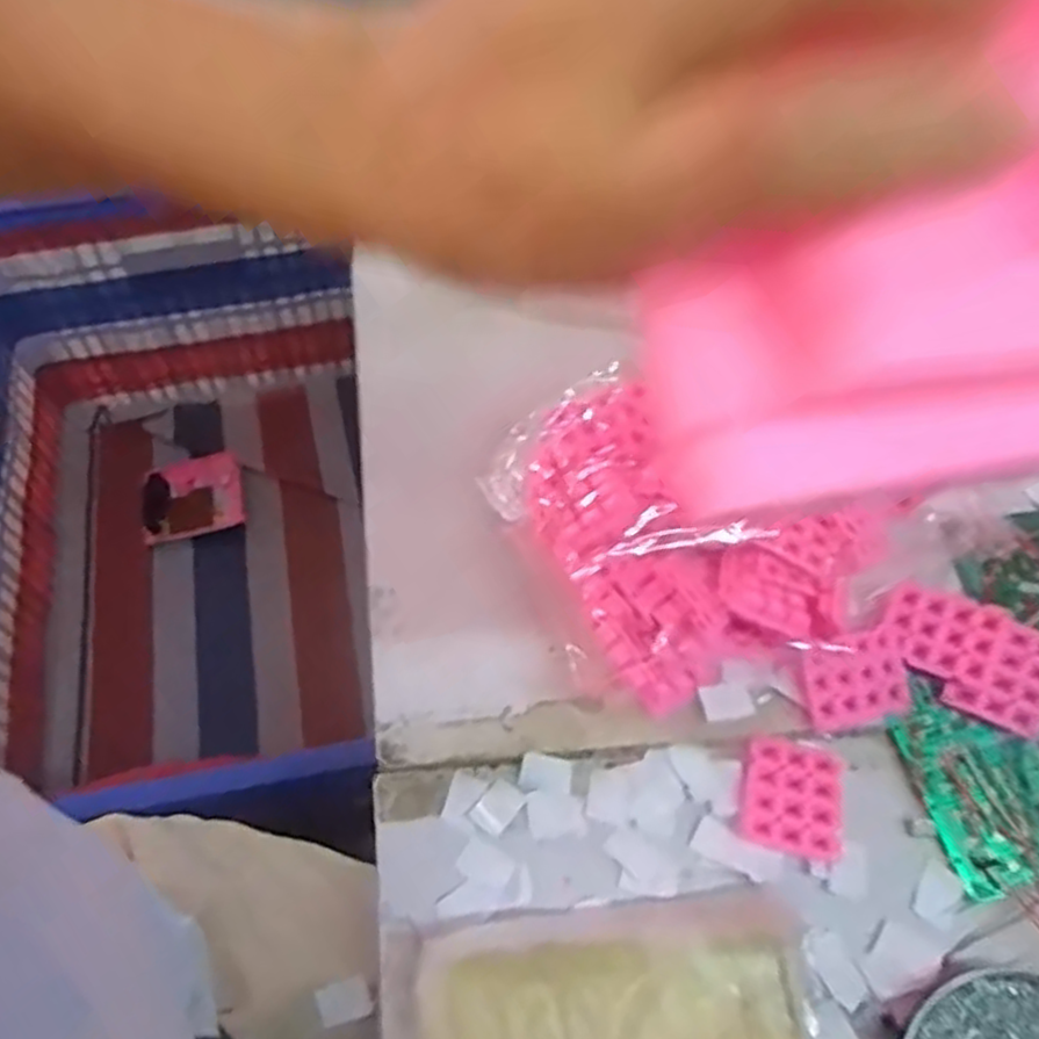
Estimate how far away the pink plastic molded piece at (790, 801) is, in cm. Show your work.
Endpoints: (789, 739), (790, 855)
Physical span ≈ 6.5 cm
Apparent span = √((790 − 789)² + (855 − 739)²) = 116 px
Focal length ≈ 820 px
Depth = focal length × physical span ÷ apparent span = 820 × 6.5 ÷ 116 = 45.9 cm
